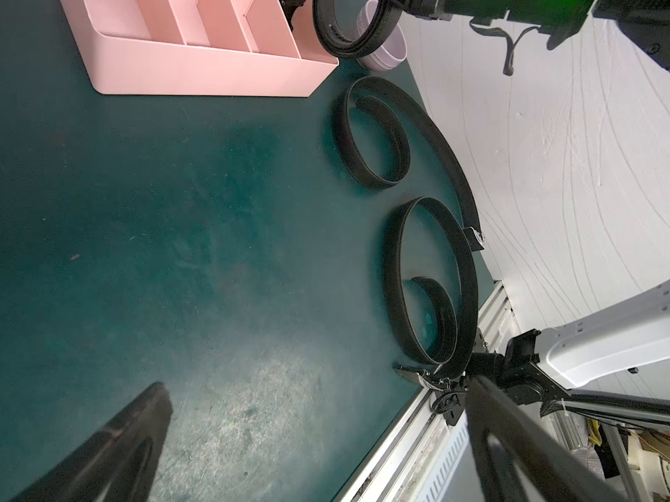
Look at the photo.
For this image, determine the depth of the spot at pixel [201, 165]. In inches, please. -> The depth is 11.5in.
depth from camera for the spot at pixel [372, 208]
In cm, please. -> It's 47.4cm away.
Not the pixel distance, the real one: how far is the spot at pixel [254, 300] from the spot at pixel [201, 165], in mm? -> Somewhere around 150mm.
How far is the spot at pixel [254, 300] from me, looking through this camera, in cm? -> Estimated at 30.1cm.
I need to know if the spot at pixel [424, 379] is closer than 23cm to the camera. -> no
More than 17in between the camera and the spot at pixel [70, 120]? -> no
